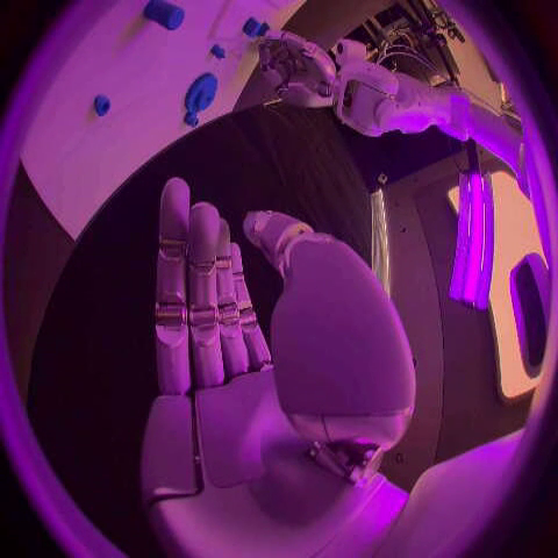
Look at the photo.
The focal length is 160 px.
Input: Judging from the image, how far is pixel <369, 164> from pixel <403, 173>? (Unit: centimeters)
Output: 64.5 centimeters
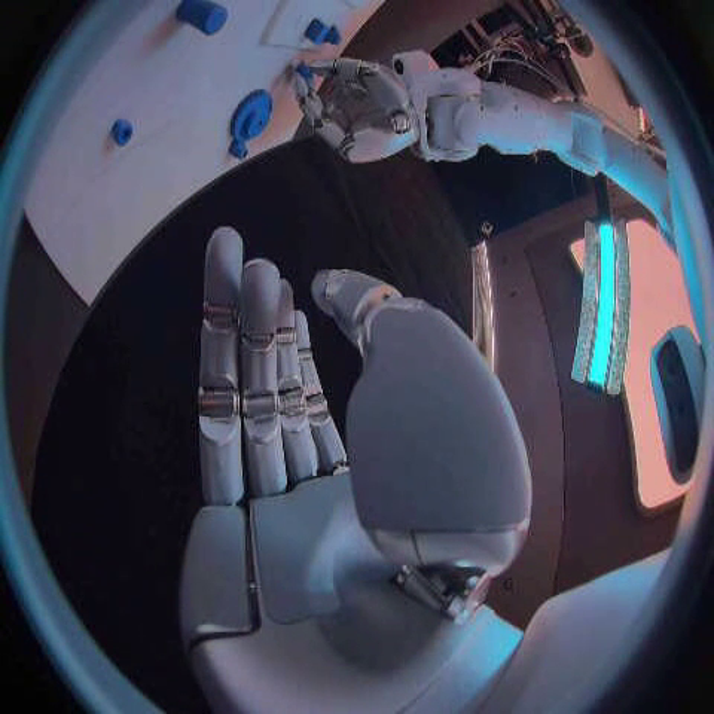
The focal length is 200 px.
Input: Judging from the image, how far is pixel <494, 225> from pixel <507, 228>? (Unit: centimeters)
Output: 19.8 centimeters
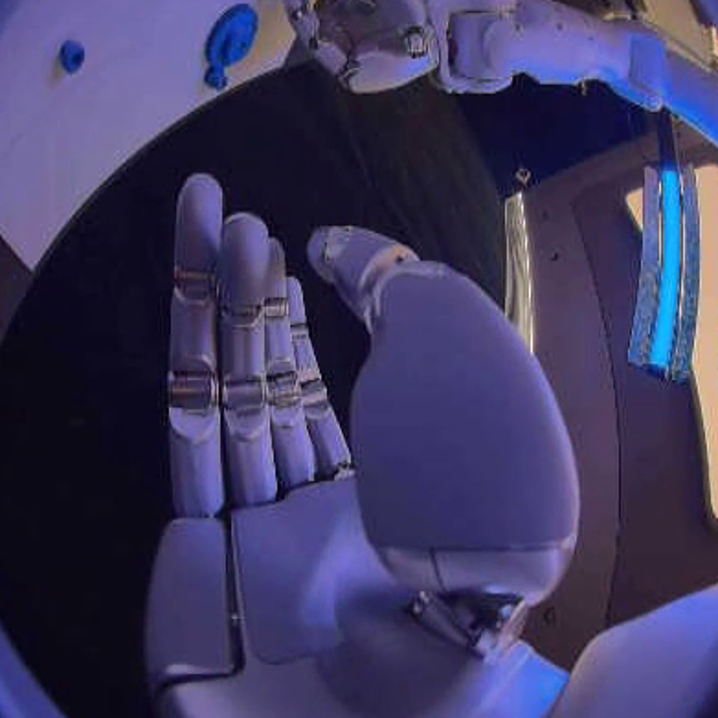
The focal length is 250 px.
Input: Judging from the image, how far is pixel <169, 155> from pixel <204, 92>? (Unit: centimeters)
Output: 7.0 centimeters
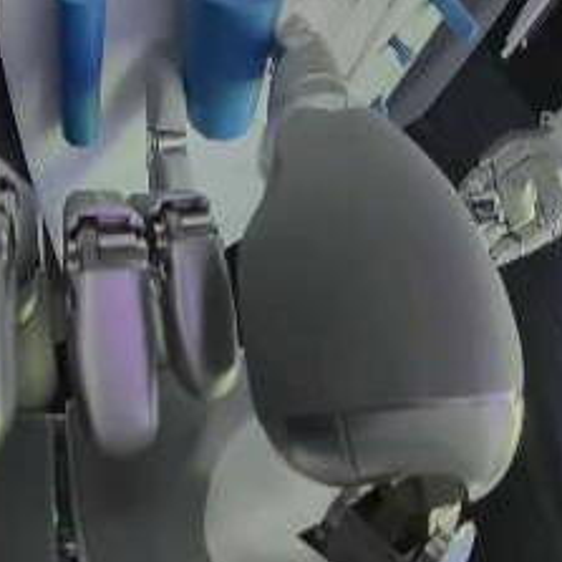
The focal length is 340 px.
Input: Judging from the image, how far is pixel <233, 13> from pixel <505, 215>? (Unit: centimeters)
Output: 37.0 centimeters
